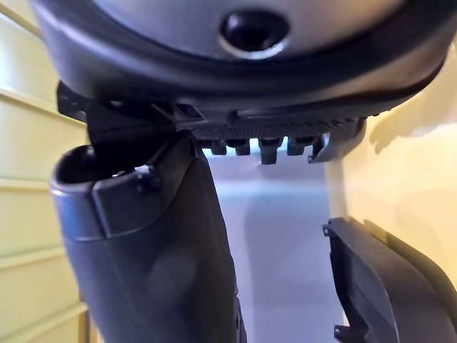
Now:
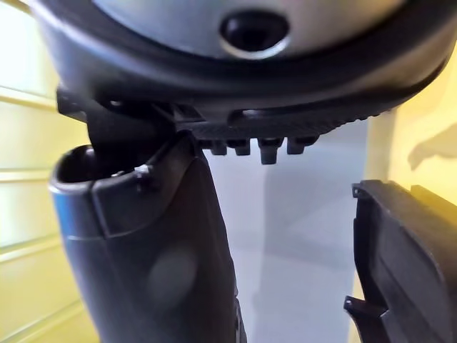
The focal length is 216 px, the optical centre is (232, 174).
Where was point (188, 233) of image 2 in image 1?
on the gripper
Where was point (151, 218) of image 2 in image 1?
on the gripper
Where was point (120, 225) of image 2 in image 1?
on the gripper
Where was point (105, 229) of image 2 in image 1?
on the gripper
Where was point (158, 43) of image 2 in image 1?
on the gripper
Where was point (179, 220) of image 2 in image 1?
on the gripper
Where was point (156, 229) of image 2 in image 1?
on the gripper
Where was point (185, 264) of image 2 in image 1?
on the gripper
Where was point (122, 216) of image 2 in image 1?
on the gripper
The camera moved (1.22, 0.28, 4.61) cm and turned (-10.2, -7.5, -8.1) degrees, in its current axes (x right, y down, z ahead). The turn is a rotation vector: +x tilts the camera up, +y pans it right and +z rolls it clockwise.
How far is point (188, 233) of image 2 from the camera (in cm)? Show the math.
Match in image 1: it moves with the camera, so can't triangulate
Estimated depth ≈ 7.6 cm
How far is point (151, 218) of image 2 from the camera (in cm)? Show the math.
Match in image 1: it moves with the camera, so can't triangulate
Estimated depth ≈ 6.9 cm
